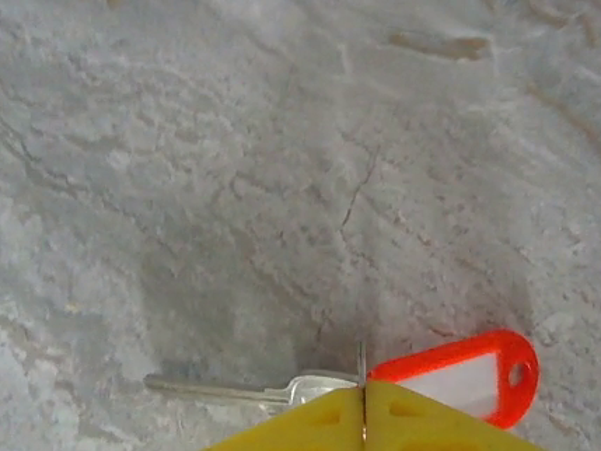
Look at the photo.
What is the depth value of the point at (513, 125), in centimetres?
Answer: It's about 12.3 cm away.
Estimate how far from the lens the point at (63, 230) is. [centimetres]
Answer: That's 12.9 cm.
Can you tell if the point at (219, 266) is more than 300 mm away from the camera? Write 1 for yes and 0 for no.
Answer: 0
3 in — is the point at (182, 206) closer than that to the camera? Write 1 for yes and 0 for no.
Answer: 0
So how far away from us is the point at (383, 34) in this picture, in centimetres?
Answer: Maybe 12.6 cm.
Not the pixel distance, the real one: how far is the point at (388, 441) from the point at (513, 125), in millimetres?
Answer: About 82 mm, straight-line.
